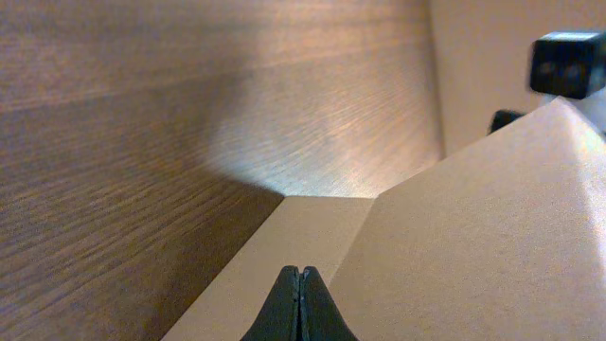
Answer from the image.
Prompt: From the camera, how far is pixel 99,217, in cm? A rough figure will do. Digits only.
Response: 18

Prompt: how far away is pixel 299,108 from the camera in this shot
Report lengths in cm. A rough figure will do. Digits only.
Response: 34

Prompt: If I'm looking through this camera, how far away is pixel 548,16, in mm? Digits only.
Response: 702

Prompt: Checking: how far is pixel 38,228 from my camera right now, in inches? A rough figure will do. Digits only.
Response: 6

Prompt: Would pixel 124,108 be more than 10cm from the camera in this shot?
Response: yes

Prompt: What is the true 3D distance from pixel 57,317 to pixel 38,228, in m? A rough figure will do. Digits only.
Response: 0.05

